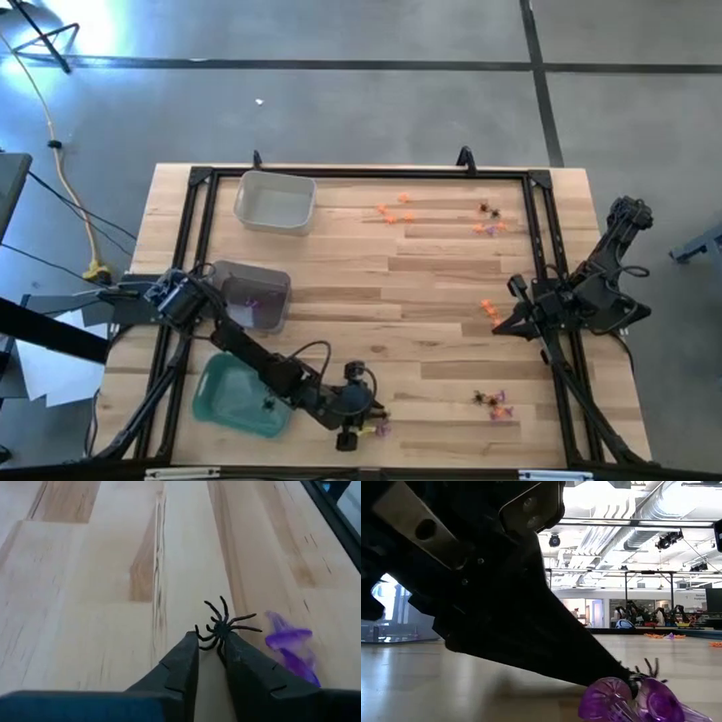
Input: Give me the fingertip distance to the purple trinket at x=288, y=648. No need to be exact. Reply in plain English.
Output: The distance from the fingertips to the purple trinket at x=288, y=648 is 4 cm.
